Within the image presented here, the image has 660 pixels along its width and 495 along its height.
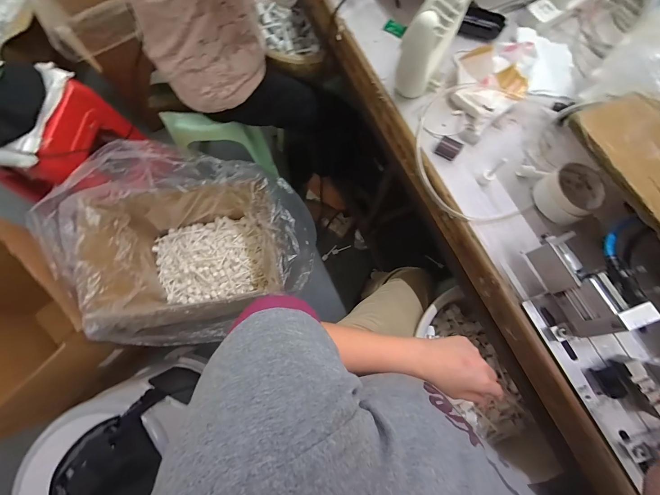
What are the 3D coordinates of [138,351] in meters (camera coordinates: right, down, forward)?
(-0.597, 0.324, 0.915)

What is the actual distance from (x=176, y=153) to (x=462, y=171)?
71.6 centimetres

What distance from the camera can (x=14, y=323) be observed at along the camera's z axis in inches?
37.51

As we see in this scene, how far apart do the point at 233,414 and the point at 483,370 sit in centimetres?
34.1

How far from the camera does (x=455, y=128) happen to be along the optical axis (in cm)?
53.2

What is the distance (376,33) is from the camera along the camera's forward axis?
0.60 metres

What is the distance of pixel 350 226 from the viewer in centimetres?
116.5

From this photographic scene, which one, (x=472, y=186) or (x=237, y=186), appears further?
(x=237, y=186)

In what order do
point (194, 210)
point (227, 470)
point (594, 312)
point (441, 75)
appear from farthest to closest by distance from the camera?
point (194, 210) > point (441, 75) > point (594, 312) > point (227, 470)

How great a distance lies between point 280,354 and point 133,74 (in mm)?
1306

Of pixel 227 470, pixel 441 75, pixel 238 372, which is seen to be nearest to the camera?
pixel 227 470

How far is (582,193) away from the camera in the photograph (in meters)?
0.49

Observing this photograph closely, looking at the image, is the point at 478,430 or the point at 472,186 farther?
the point at 478,430

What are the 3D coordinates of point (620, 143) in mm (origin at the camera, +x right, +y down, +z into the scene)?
(366, -131, 369)

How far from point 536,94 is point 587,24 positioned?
22.3 cm

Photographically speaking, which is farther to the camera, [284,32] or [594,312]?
[284,32]

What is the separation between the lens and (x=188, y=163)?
2.625 feet

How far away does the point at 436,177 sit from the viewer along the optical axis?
1.624 feet

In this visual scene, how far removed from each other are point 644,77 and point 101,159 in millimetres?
1049

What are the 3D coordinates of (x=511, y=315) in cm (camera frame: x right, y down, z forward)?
(27.6, 10.3, 44.4)

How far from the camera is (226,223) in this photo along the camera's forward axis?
1.00m

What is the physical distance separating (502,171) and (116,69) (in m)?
1.28

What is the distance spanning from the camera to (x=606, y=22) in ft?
2.12
